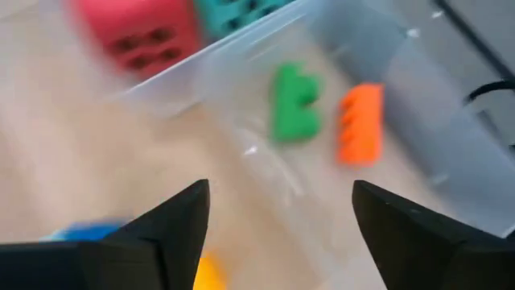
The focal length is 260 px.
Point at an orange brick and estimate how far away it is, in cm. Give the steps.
Location: (361, 123)
Opposite edges: (358, 165), (360, 84)
Span in the image = √((360 - 358)² + (165 - 84)²) = 81 px
Actual span ≈ 7.5 cm
Depth = focal length · actual span / span in the image = 260 · 7.5 / 81 = 24.1 cm
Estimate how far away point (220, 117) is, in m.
0.253
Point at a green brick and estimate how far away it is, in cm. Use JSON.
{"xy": [295, 102], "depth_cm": 23.8}
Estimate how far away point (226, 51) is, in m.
0.178
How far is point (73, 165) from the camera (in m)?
0.245
